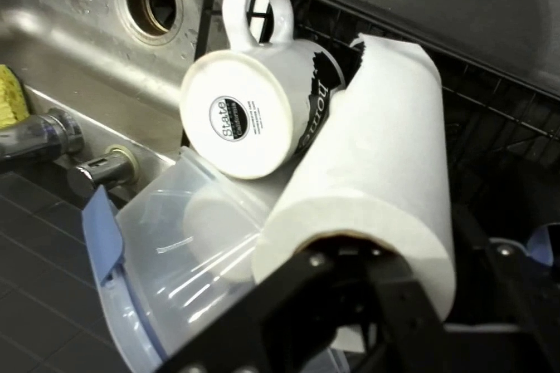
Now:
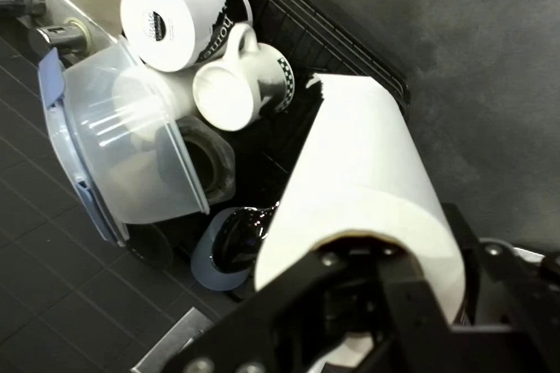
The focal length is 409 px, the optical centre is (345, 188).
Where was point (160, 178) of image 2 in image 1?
hidden
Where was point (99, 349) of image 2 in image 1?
out of view
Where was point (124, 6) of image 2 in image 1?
[185, 104]
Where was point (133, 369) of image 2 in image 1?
out of view
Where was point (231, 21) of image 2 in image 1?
[326, 89]
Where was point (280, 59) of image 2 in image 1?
hidden
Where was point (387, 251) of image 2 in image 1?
on the gripper
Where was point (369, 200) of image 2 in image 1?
moved
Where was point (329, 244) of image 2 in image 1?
moved
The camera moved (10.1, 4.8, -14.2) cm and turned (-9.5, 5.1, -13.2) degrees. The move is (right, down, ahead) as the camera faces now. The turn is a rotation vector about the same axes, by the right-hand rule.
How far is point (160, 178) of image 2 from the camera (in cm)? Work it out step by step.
Same point in image 1: hidden, so can't triangulate
Depth: about 39.0 cm
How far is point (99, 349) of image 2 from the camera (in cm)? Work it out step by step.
Same point in image 1: out of view, so can't triangulate
Depth: about 48.8 cm
